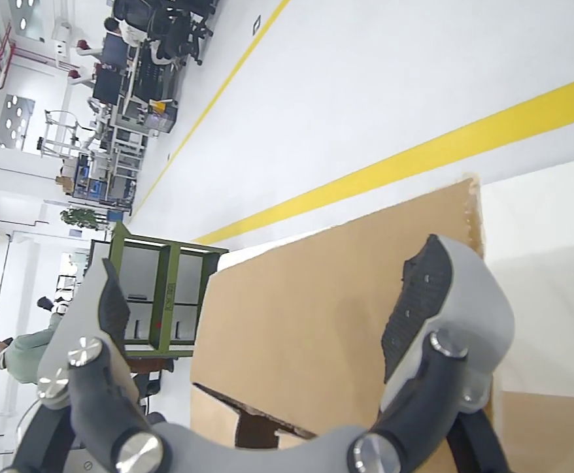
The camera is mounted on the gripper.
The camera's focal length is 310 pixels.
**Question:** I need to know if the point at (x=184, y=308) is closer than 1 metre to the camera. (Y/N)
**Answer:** N

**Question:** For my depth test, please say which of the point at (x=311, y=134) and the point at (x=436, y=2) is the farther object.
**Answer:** I think the point at (x=311, y=134).

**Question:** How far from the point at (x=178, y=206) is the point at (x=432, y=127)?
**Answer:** Somewhere around 2.88 metres.

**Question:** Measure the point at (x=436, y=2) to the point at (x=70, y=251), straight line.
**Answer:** About 6.26 metres.

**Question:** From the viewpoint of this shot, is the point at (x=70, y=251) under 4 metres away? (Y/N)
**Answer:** N

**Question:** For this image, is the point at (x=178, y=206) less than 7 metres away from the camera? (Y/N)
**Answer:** Y

